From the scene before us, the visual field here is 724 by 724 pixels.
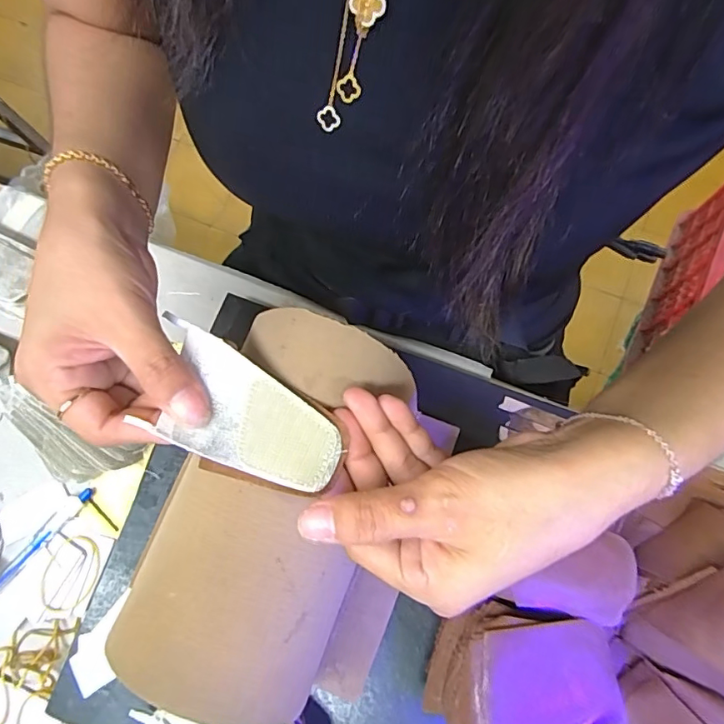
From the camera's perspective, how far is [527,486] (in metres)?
0.19

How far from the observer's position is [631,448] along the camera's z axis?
0.642 ft

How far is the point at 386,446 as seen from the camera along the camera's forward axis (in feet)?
0.76

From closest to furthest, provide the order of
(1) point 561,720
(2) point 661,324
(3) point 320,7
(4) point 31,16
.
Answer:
1. (3) point 320,7
2. (1) point 561,720
3. (2) point 661,324
4. (4) point 31,16

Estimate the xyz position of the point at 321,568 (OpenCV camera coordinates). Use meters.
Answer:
(-0.020, 0.098, 0.235)

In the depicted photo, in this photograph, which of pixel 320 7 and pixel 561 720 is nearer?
pixel 320 7

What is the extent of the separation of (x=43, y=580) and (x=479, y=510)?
1.048 feet

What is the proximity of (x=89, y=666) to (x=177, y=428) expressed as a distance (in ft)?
0.69

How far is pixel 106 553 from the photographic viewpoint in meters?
0.35

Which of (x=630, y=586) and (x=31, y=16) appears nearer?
(x=630, y=586)

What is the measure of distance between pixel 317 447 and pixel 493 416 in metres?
0.18

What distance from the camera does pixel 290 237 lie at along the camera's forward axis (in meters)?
0.39

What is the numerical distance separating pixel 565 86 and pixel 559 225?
57 mm

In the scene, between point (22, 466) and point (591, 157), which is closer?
point (591, 157)

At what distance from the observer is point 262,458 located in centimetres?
21.7

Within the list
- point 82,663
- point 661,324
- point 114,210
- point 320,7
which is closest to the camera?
point 320,7

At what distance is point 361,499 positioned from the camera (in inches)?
7.73

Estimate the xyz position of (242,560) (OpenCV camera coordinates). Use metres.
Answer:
(-0.053, 0.087, 0.214)

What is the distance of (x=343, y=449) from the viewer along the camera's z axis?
0.744 ft

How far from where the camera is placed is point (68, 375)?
0.684ft

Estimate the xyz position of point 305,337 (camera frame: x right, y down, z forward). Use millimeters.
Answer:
(-28, -12, 246)

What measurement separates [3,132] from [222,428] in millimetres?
1487

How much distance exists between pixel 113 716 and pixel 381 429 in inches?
10.29
